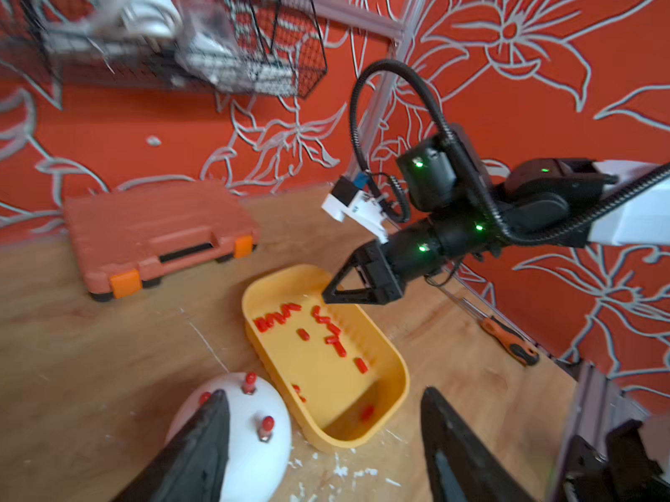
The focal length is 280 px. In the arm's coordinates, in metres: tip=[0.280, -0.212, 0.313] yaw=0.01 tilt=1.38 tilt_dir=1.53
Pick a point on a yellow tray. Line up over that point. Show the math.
Yellow tray: at (338, 391)
Spot straight below the gripper: below the image
Error right in the image ≈ 0.102 m
Error up in the image ≈ 0.153 m
Image right, in the arm's axes = (cos(yaw), sin(yaw)) = (cos(0.01), sin(0.01)) = (1.000, 0.010)
Image up, in the arm's axes = (-sin(yaw), cos(yaw)) = (-0.010, 1.000)
Move = error right * image right + error up * image up = 0.102 * (1.000, 0.010) + 0.153 * (-0.010, 1.000) = (0.100, 0.154) m
Goal = tip + move = (0.280, -0.212) + (0.100, 0.154) = (0.380, -0.058) m
Distance to move = sqrt(0.100^2 + 0.154^2) = 0.184 m
Already lined up (within 0.02 m)? 0.184 >= 0.02, so no
